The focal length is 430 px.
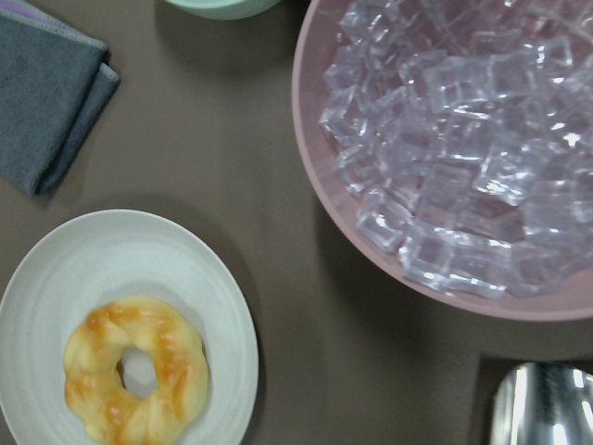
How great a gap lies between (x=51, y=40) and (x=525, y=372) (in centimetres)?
40.5

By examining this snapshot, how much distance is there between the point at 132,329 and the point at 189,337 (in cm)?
3.9

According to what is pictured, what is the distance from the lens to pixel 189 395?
287 mm

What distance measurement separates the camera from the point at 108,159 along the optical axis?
325mm

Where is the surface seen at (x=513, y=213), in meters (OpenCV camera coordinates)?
(0.105, -0.004, 0.208)

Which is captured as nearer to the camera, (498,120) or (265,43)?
(498,120)

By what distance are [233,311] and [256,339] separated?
0.03 meters

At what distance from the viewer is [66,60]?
1.070 feet

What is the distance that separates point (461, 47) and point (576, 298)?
146mm

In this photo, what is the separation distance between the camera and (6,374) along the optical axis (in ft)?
1.10

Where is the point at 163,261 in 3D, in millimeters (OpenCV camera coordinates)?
(-97, 30, 310)

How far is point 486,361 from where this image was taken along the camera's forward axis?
0.861 feet

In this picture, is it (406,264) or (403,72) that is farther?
(403,72)

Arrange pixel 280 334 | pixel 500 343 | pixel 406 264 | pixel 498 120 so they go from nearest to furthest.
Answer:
pixel 406 264 → pixel 498 120 → pixel 500 343 → pixel 280 334

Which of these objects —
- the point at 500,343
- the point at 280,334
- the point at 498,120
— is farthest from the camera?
the point at 280,334

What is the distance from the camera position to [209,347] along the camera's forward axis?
0.985 ft

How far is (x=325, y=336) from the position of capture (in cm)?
28.4

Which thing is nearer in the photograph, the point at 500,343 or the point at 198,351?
the point at 500,343

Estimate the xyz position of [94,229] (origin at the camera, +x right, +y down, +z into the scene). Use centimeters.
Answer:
(-15.0, 0.6, 31.7)

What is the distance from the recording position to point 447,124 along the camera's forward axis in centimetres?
22.9

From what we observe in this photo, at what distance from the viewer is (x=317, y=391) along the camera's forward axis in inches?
11.20

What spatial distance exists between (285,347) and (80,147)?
0.22 m

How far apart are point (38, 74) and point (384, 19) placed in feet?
0.88
